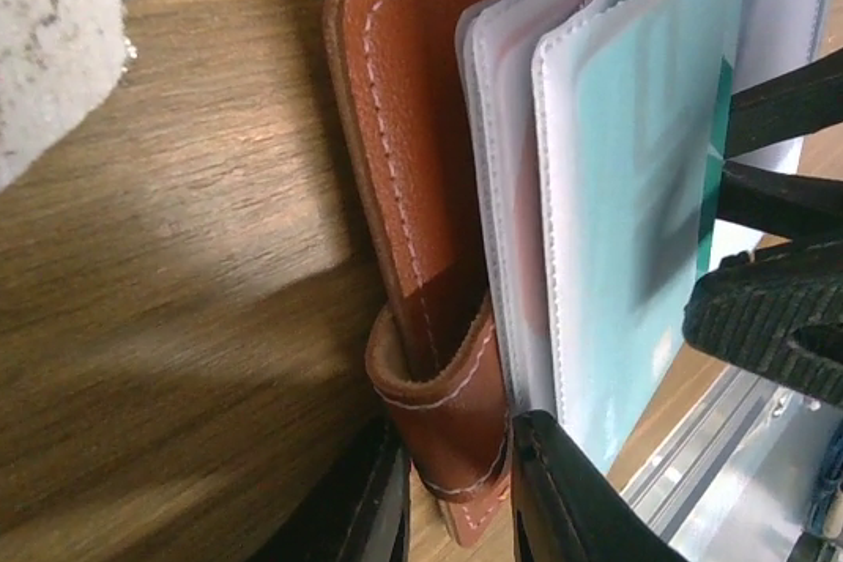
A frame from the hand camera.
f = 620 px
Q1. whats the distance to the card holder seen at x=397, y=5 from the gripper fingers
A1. 66 mm

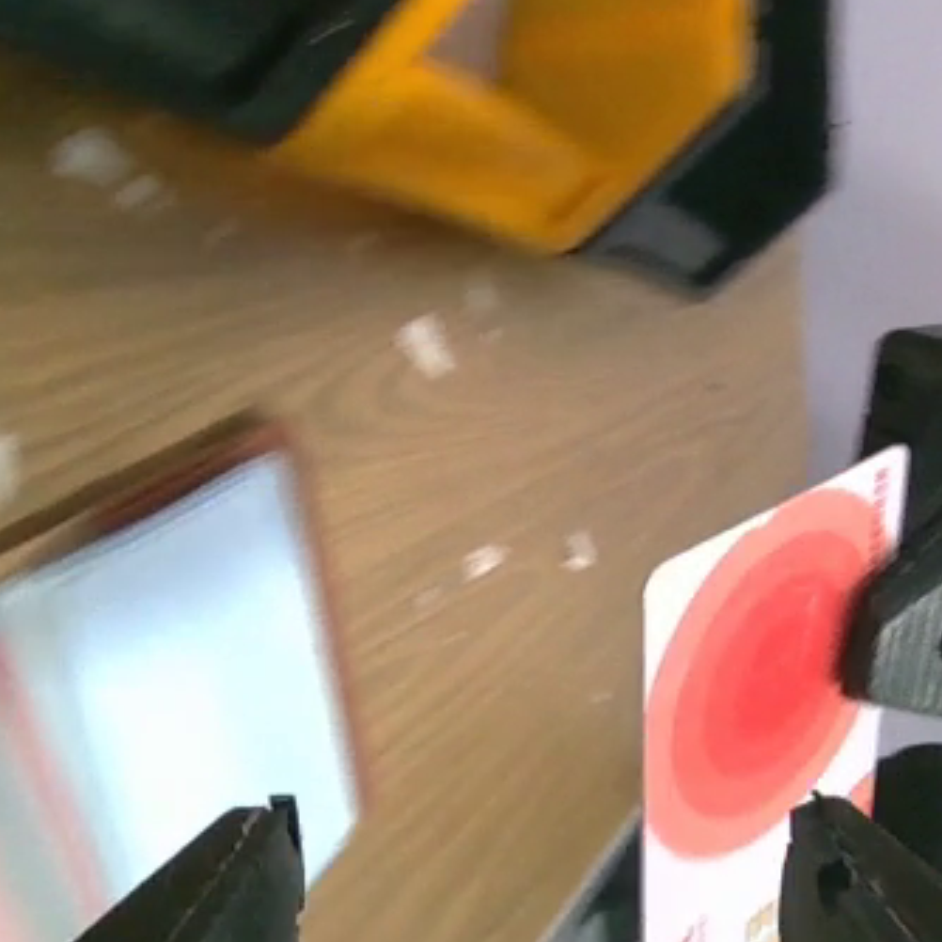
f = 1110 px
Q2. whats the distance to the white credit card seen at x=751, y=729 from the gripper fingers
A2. 68 mm

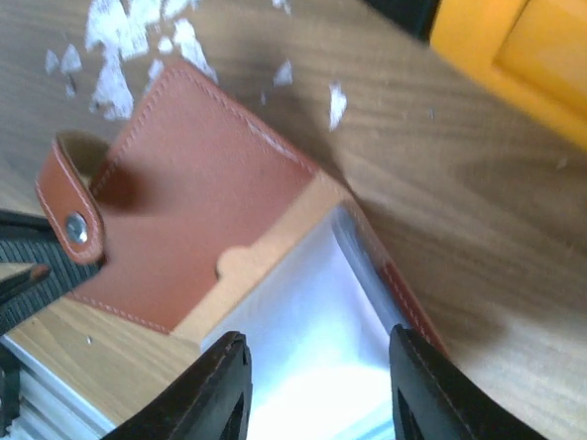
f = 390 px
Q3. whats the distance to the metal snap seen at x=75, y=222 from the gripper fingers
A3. 86 mm

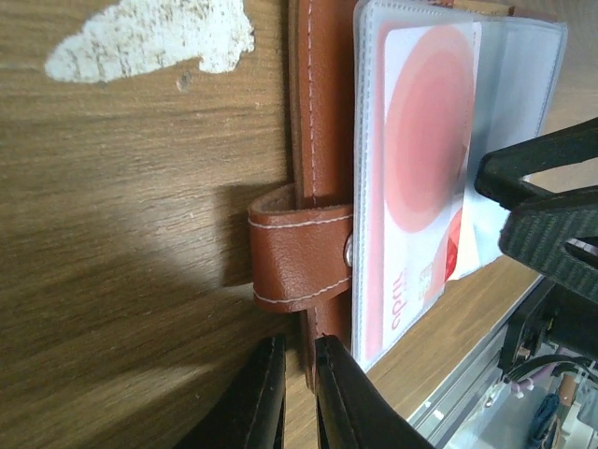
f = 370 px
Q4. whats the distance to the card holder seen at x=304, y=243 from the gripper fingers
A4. 37 mm

